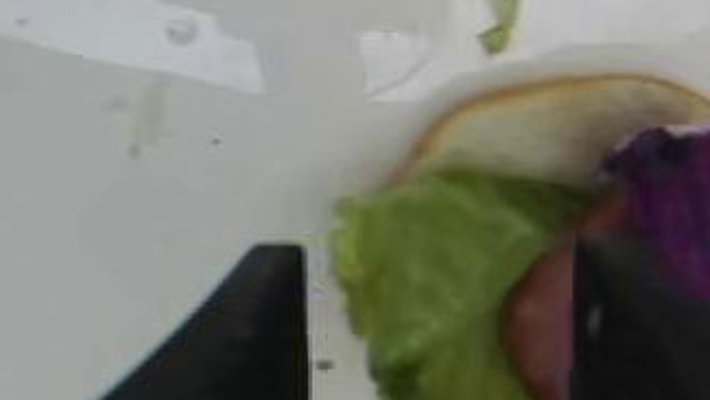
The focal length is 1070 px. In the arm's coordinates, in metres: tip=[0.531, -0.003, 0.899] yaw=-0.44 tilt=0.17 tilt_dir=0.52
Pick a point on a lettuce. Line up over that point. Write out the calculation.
Lettuce: at (429, 250)
Spot straight below the gripper: (385, 88)
Offset right in the image ≈ 0.005 m
Offset up in the image ≈ -0.023 m
Image right, in the arm's axes = (cos(yaw), sin(yaw)) = (cos(-0.44), sin(-0.44)) = (0.905, -0.426)
Image up, in the arm's axes = (-sin(yaw), cos(yaw)) = (0.426, 0.905)
Move = offset right × image right + offset up × image up = 0.005 × (0.905, -0.426) + (-0.023) × (0.426, 0.905) = (-0.005, -0.023) m
Goal = tip + move = (0.531, -0.003) + (-0.005, -0.023) = (0.526, -0.026) m
Length of the move = √((-0.005)² + (-0.023)²) = 0.024 m
Already lined up (within 0.02 m)? 0.024 ≥ 0.02, so no
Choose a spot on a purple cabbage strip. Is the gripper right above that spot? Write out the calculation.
Purple cabbage strip: at (682, 173)
Spot straight below the gripper: (385, 88)
Offset right in the image ≈ 0.052 m
Offset up in the image ≈ -0.009 m
Image right, in the arm's axes = (cos(yaw), sin(yaw)) = (cos(-0.44), sin(-0.44)) = (0.905, -0.426)
Image up, in the arm's axes = (-sin(yaw), cos(yaw)) = (0.426, 0.905)
Move = offset right × image right + offset up × image up = 0.052 × (0.905, -0.426) + (-0.009) × (0.426, 0.905) = (0.043, -0.030) m
Goal = tip + move = (0.531, -0.003) + (0.043, -0.030) = (0.574, -0.033) m
Length of the move = √(0.043² + (-0.030)²) = 0.052 m
Lined up (within 0.02 m)? 0.052 ≥ 0.02, so no
